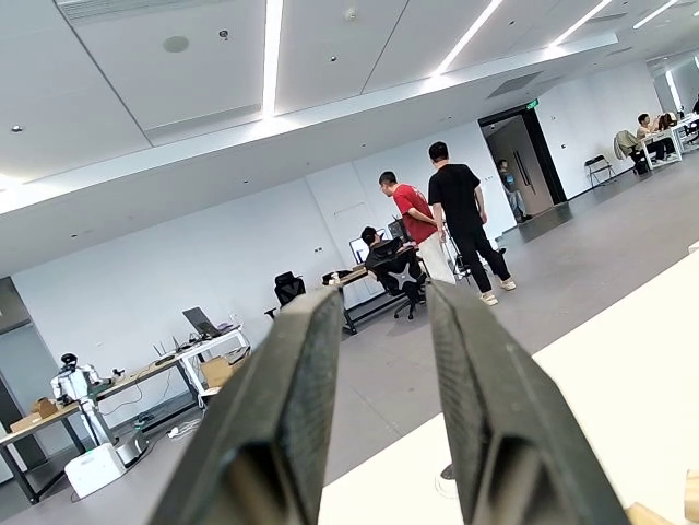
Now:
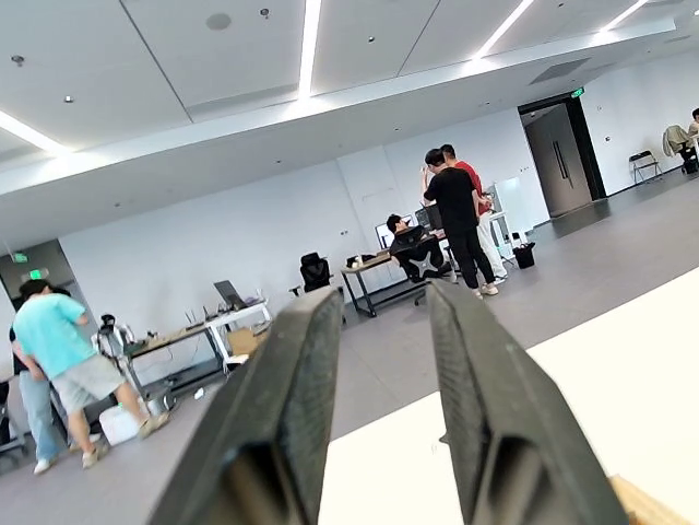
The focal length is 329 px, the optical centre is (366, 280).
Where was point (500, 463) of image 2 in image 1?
on the gripper
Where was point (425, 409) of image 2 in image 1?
[424, 439]
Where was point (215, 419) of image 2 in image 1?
on the gripper
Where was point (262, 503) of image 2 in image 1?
on the gripper
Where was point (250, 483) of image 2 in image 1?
on the gripper
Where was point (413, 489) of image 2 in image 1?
out of view
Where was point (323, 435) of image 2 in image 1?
on the gripper
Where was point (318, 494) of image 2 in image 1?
on the gripper
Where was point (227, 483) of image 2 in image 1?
on the gripper
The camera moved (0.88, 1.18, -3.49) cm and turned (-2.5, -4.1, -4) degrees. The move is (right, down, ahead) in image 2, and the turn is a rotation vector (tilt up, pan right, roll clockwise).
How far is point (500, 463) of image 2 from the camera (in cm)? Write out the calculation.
In image 1: it moves with the camera, so can't triangulate
Depth ≈ 5.3 cm
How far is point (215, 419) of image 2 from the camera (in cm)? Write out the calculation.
In image 1: it moves with the camera, so can't triangulate
Depth ≈ 5.9 cm
